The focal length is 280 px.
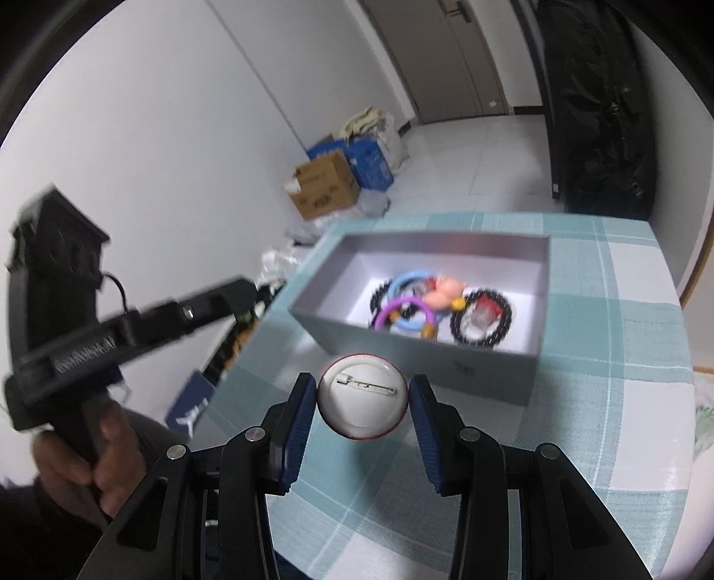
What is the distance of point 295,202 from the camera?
3.715ft

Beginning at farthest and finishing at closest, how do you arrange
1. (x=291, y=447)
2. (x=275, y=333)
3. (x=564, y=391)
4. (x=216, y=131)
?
(x=216, y=131) → (x=275, y=333) → (x=564, y=391) → (x=291, y=447)

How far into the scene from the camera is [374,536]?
130mm

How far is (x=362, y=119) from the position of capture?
3.847 ft

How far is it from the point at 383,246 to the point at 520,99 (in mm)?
2350

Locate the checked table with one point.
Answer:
[625,402]

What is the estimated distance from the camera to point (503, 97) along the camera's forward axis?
148.9cm

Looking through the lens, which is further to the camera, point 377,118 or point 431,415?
point 377,118

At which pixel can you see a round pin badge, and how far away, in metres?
[363,397], 0.110 metres

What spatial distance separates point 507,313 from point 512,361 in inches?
2.95

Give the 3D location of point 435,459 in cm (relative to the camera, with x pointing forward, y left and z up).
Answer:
(7.0, -2.1, -4.4)

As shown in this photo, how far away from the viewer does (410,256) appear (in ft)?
0.778

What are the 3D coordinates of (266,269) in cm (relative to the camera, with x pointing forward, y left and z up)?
(110.8, 40.9, 17.1)

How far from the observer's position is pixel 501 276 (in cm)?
19.8

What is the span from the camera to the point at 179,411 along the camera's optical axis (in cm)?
76.0

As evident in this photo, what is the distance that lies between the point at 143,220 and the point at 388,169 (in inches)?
47.63

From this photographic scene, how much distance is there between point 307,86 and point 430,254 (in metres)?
1.544

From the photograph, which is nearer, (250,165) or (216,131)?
(216,131)

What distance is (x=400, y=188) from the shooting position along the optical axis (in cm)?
133.6
